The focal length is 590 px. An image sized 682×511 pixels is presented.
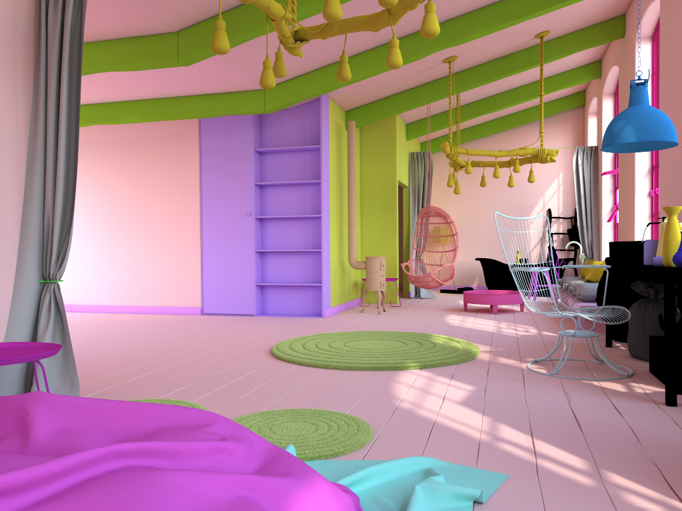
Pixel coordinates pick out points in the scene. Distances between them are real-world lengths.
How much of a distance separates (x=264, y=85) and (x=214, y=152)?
4.96m

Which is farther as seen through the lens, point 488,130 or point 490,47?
point 488,130

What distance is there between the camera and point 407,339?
5.81 meters

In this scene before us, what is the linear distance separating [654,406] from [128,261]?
7382 mm

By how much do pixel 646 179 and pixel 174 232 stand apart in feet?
21.1

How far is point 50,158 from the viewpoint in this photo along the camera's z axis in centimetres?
368

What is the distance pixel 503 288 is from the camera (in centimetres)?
1145

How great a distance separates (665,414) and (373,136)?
7.45 m

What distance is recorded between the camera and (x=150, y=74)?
21.9ft

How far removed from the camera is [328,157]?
27.0ft

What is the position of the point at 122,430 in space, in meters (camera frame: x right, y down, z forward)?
(-0.67, 0.52, 1.81)

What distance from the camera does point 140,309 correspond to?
28.7ft

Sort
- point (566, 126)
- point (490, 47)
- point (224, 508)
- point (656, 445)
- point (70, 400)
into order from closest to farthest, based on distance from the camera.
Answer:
point (224, 508)
point (70, 400)
point (656, 445)
point (490, 47)
point (566, 126)

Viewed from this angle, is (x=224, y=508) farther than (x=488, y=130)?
No

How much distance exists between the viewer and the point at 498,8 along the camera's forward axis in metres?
6.57

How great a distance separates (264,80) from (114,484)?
2.76 metres

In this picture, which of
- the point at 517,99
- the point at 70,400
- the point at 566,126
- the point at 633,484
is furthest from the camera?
the point at 566,126

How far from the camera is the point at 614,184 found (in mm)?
9975

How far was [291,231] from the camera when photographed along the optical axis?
27.5 ft

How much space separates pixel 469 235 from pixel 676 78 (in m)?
7.24

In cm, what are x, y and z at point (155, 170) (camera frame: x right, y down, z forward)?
(-272, -136, 866)

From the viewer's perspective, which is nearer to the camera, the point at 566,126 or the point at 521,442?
the point at 521,442

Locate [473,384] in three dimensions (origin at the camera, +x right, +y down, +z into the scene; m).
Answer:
(0.92, 0.85, 4.07)
